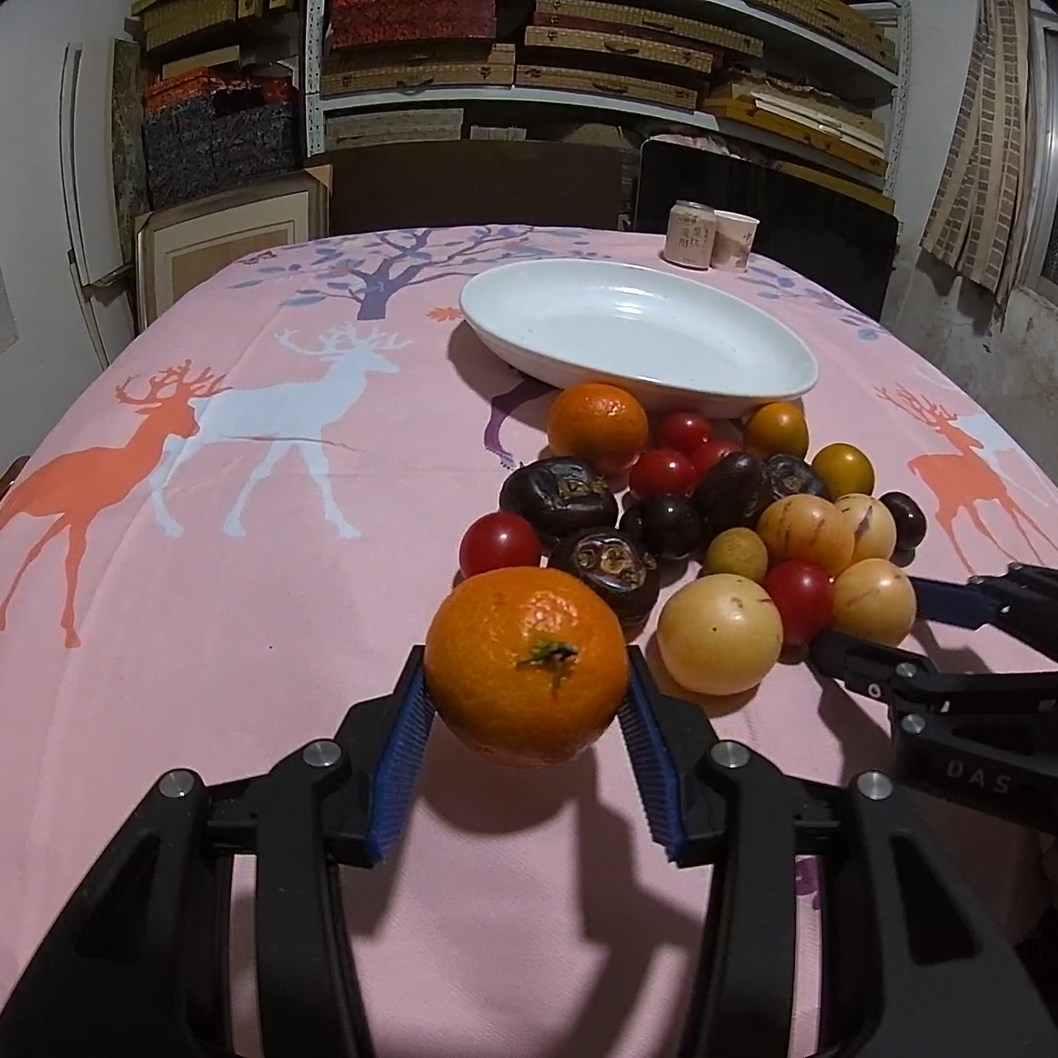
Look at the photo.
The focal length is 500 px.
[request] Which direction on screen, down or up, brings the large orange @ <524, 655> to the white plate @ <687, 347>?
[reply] Up
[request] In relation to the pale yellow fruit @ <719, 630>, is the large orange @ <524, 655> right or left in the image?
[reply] Left
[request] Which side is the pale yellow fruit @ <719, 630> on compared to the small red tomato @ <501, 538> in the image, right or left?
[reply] Right
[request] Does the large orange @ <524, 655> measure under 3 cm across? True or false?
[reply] False
